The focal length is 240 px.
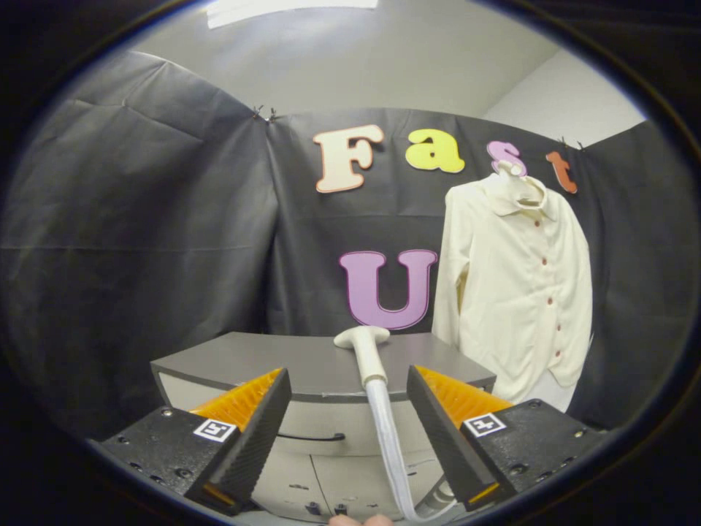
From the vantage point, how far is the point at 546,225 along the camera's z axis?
16.49 inches

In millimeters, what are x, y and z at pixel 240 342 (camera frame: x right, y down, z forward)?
(-238, 194, 452)

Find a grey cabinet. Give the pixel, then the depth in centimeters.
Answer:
(231, 362), 31.7 centimeters

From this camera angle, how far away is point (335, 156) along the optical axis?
826 millimetres

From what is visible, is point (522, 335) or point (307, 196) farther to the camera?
point (307, 196)

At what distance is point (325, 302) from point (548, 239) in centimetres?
71.4

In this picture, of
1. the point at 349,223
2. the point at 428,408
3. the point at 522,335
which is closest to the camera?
the point at 428,408

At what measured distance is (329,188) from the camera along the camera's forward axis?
82.1cm

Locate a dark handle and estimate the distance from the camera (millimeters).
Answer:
(311,439), 229 millimeters

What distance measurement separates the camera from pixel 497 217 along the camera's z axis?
0.43 metres

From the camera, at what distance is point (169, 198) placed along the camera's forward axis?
44.9 cm

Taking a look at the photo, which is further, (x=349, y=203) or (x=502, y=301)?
(x=349, y=203)

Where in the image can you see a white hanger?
(516, 176)

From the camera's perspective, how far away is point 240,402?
9.4 centimetres

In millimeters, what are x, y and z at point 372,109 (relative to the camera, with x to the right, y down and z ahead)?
(96, -809, 875)

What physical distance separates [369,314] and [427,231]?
1.263 feet

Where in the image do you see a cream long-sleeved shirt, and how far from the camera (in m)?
(523, 285), 0.397 m

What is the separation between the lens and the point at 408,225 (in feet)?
2.64

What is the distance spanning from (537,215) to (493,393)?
0.46m

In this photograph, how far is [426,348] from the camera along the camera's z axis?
40.3 cm

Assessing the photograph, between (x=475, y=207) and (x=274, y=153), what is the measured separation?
768 millimetres
